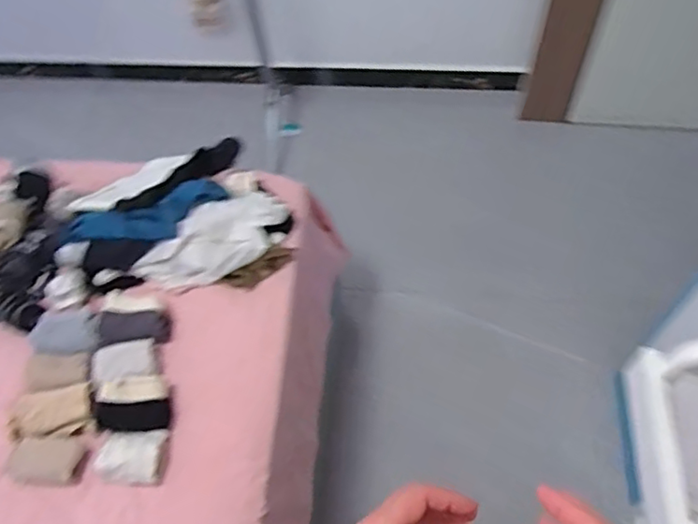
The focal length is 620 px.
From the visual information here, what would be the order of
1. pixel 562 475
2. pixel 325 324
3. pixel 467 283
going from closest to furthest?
1. pixel 325 324
2. pixel 562 475
3. pixel 467 283

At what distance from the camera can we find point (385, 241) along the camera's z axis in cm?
194.5

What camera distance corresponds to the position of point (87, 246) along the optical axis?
43.03 inches

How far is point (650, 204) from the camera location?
1.795 meters

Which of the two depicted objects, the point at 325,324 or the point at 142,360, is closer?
the point at 142,360

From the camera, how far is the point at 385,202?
1977 mm

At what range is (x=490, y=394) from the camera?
181.2 cm

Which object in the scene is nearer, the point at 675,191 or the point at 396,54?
the point at 675,191

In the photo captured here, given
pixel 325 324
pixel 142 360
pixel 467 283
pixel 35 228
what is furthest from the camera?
pixel 467 283

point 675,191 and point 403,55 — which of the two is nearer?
point 675,191

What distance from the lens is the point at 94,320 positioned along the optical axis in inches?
41.13

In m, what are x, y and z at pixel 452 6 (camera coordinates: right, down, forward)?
(0.322, -0.797, 1.920)

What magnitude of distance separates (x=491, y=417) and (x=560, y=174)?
775 millimetres

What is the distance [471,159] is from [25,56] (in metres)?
1.632

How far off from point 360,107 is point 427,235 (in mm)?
475

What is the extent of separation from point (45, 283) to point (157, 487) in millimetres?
425

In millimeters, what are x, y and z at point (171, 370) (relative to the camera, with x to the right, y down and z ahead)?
(-295, 180, 1026)

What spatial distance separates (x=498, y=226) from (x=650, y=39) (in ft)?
2.162

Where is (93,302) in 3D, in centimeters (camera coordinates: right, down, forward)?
(-44.4, 7.1, 107.0)

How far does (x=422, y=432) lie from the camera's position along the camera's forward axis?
1.783 m

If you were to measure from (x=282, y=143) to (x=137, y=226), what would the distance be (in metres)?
0.961

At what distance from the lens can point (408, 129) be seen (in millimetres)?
2009

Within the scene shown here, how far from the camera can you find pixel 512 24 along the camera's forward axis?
1919 mm
